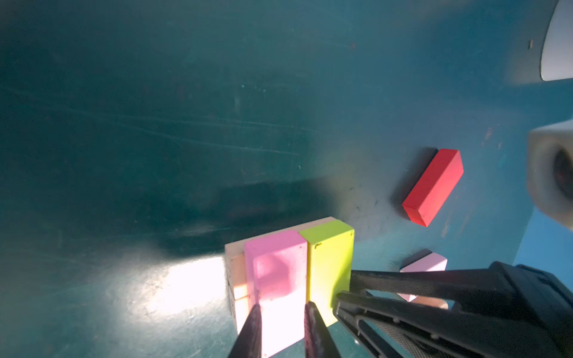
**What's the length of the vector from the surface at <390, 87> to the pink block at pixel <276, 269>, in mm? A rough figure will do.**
The distance is about 134 millimeters.

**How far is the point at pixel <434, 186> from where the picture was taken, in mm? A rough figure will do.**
About 168 millimeters from the camera.

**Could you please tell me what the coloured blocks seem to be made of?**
Apparently painted wood

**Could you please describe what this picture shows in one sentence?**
Black gripper fingers are close to a pink block and a yellow-green block standing side by side, with a red block and a few other objects lying nearby.

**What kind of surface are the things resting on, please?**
They are on a dark teal, scuffed surface.

